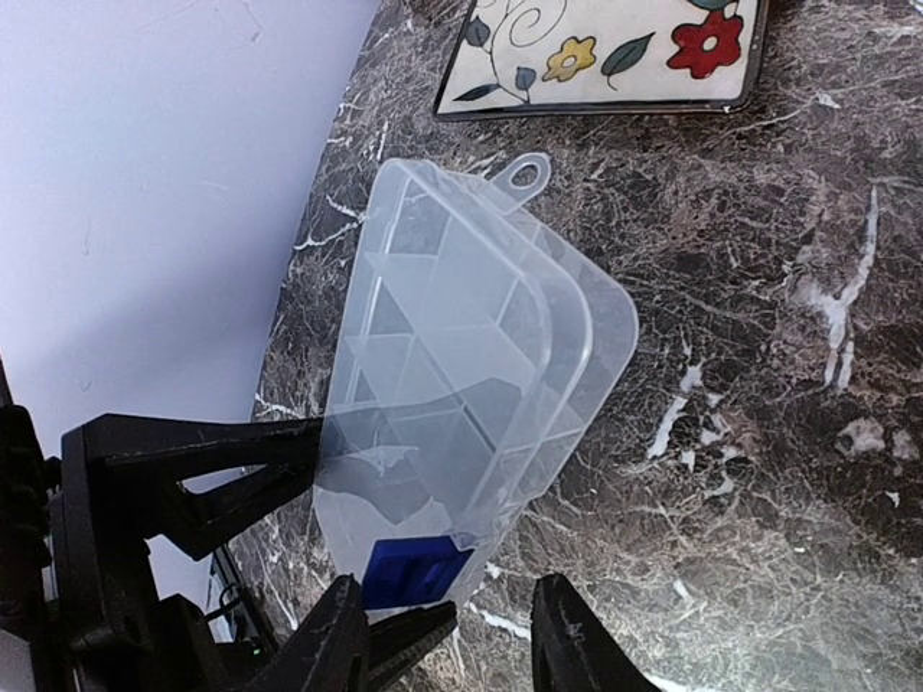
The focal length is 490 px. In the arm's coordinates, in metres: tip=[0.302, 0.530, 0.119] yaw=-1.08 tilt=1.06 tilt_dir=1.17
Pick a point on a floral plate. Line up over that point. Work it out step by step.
Floral plate: pixel (530, 56)
Spot straight below the gripper: (450, 598)
Offset right in the picture ≈ -0.031 m (measured in the arm's xy plane; from this camera angle, the point appears right of the landing spot)
Offset up in the picture ≈ 0.254 m
Picture right, in the arm's axes = (cos(yaw), sin(yaw)) = (cos(-1.08), sin(-1.08)) = (0.471, -0.882)
Picture up, in the arm's axes = (-sin(yaw), cos(yaw)) = (0.882, 0.471)
Move = offset right × picture right + offset up × picture up = -0.031 × (0.471, -0.882) + 0.254 × (0.882, 0.471) = (0.209, 0.147) m
Target = tip + move = (0.302, 0.530) + (0.209, 0.147) = (0.511, 0.677) m
Distance to move = √(0.209² + 0.147²) = 0.256 m
Lined up already (within 0.02 m)? 0.256 ≥ 0.02, so no
